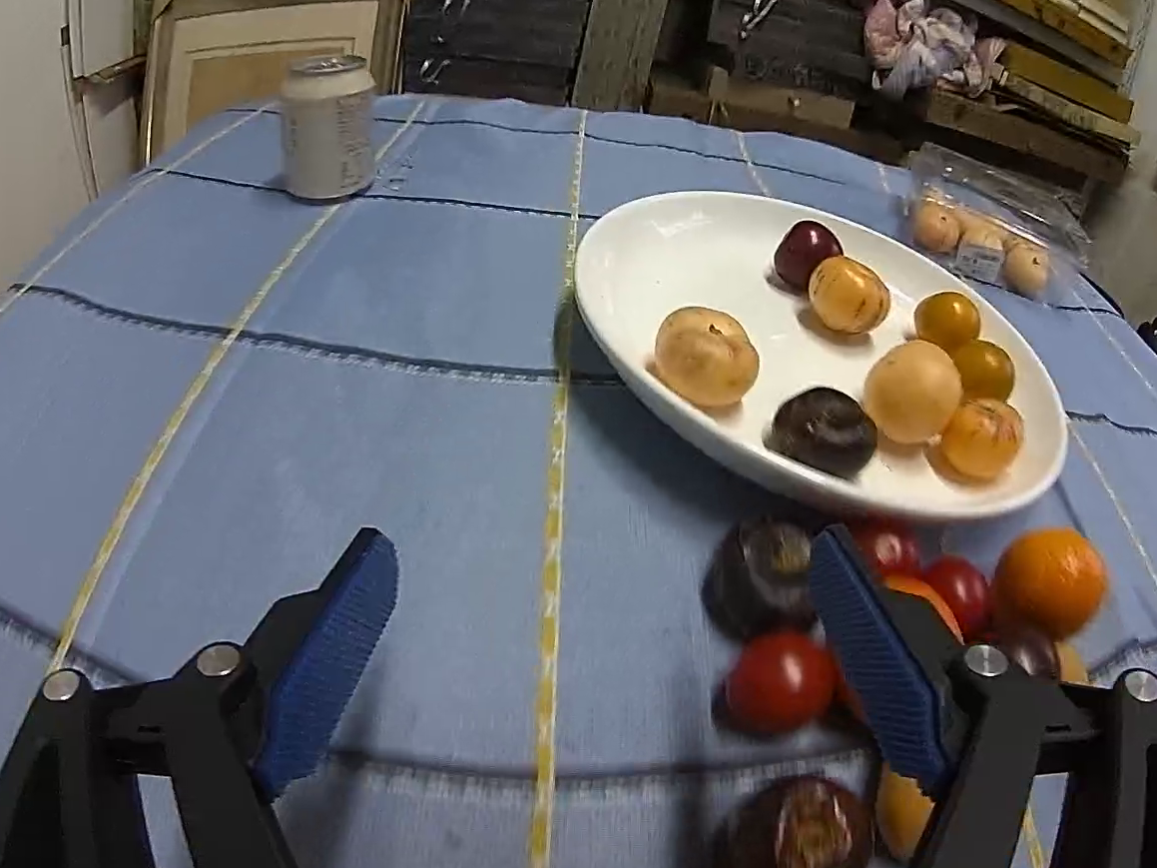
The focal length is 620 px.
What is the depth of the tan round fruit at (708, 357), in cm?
24.7
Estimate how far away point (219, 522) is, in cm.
17.7
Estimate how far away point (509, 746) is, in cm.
14.3
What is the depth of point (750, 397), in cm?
26.4
